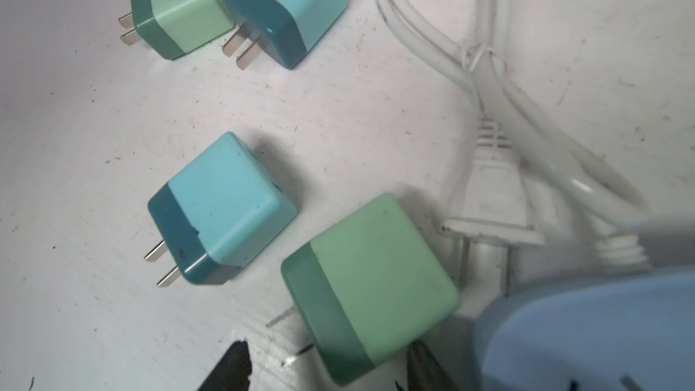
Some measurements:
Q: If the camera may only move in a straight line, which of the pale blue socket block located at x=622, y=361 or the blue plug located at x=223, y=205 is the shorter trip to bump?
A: the pale blue socket block
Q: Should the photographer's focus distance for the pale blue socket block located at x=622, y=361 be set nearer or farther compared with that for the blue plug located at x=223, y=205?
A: nearer
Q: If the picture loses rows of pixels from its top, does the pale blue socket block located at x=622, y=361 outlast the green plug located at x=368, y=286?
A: yes
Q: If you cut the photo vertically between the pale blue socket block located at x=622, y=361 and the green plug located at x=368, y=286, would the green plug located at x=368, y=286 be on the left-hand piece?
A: yes
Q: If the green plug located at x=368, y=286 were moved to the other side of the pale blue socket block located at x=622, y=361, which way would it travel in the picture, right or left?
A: right
